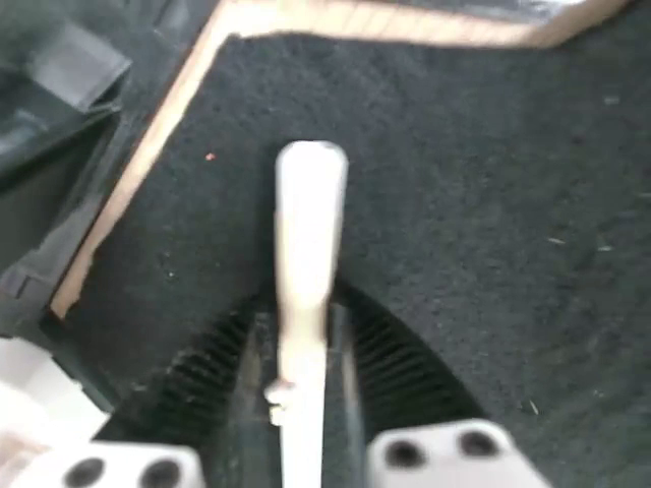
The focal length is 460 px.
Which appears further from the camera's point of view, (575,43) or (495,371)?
(495,371)

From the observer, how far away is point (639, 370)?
136 millimetres

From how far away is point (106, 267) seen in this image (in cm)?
13.1

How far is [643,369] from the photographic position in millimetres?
135

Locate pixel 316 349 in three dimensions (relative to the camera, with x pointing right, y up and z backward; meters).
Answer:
(-0.001, -0.030, -0.128)

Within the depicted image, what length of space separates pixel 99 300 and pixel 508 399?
12.7 cm

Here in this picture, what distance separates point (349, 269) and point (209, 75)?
2.32 inches

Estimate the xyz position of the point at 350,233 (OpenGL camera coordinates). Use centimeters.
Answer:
(0.8, 0.2, -12.0)

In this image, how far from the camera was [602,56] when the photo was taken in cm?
9.9

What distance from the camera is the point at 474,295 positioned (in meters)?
0.13

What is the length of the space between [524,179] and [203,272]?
8.7cm

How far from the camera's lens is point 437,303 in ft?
0.42

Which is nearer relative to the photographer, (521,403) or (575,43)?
(575,43)

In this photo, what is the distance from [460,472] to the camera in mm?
73

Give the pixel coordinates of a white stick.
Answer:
[307,203]

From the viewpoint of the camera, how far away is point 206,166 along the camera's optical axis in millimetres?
116

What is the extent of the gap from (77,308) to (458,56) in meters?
0.12
